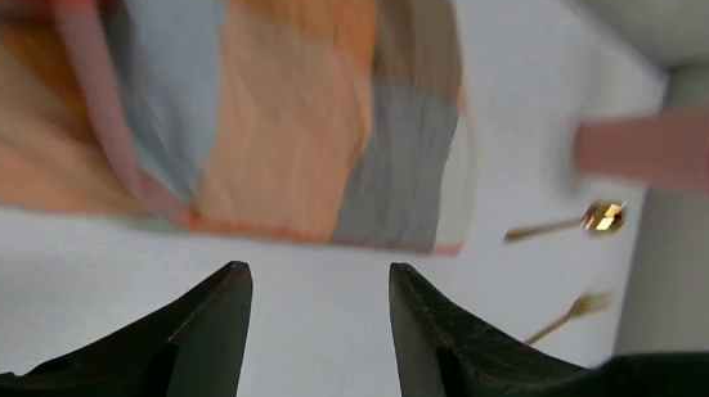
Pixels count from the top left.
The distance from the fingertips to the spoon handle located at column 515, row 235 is 15.3 inches.
